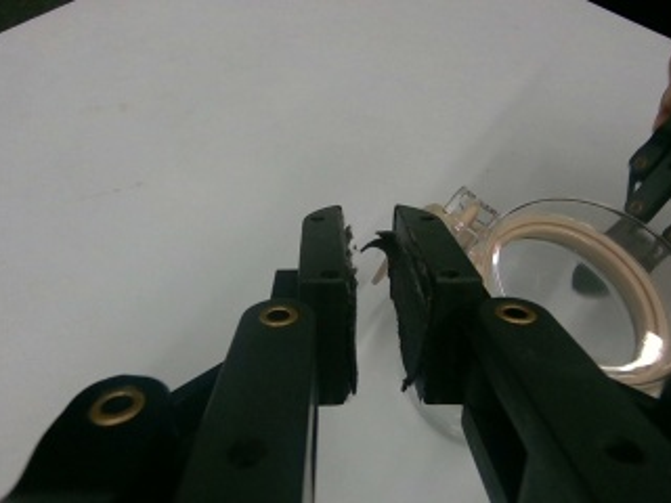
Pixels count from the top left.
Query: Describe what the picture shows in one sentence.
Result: A black gripper with worn finger pads is held over a white surface, next to a clear jar with a beige ring seal, while part of another black gripper shows at the right edge.
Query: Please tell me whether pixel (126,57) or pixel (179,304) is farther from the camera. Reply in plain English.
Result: Comparing how far pixel (126,57) and pixel (179,304) are from the camera, the farther is pixel (126,57).
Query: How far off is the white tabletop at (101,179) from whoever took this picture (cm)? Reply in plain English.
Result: Relative to the camera, the white tabletop at (101,179) sits at a depth of 28.0 centimetres.
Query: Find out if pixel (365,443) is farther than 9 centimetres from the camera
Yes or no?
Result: yes
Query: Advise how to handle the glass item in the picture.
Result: Gently, with a light grip.
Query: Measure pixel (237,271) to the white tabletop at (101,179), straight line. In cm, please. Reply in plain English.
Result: From pixel (237,271) to the white tabletop at (101,179) it is 10.7 centimetres.
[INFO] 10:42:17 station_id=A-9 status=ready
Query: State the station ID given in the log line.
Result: The station ID is A-9.
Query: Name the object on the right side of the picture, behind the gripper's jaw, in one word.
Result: Jar
